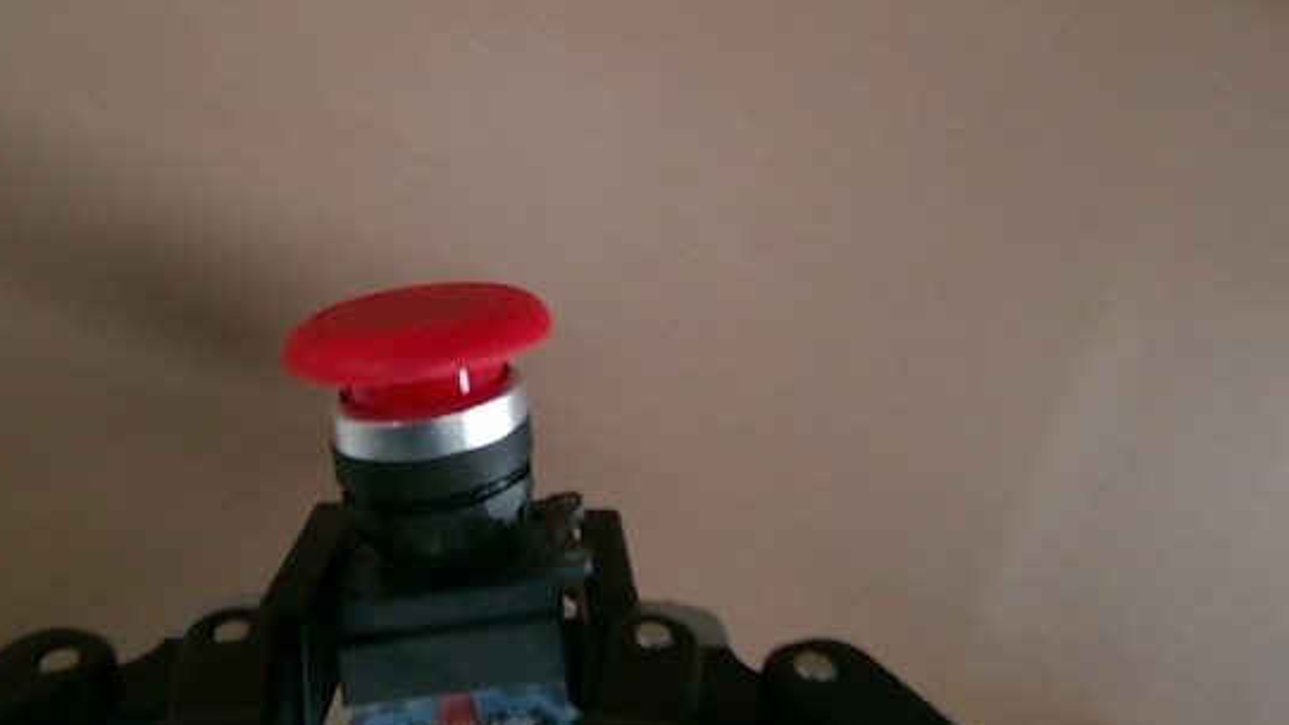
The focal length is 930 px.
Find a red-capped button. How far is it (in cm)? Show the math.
Pixel: (418, 354)
Endpoints: (291, 373), (549, 330)
Apparent size = sqrt((549 - 291)^2 + (373 - 330)^2) = 262 px
Real size: about 3.8 cm
Depth = focal length * real size / apparent size = 930 * 3.8 / 262 = 13.5 cm
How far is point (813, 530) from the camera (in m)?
0.419
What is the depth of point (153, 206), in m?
0.378
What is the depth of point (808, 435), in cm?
41.7
